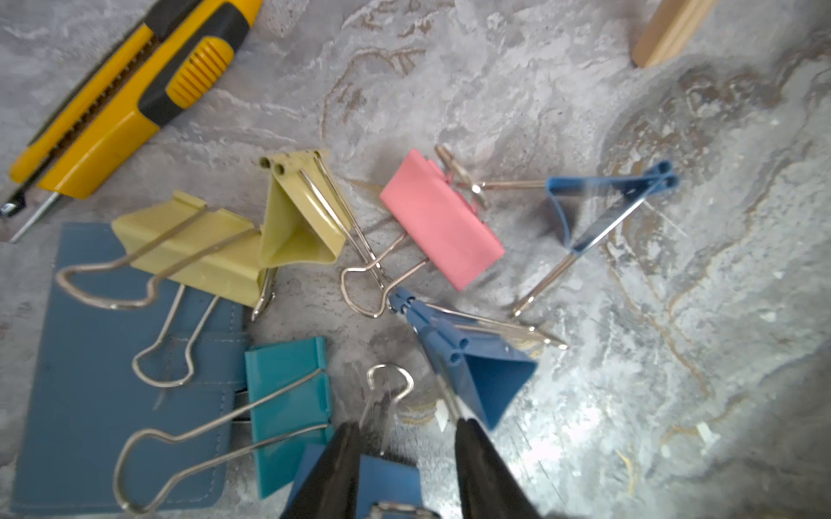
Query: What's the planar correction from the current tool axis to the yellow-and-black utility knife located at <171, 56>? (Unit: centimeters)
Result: left by 10.1; up by 10.7
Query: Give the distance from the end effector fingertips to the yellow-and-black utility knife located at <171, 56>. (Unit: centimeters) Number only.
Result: 17.1
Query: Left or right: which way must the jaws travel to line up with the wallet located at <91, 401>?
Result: left
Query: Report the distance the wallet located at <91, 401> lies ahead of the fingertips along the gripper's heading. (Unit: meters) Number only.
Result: 0.015
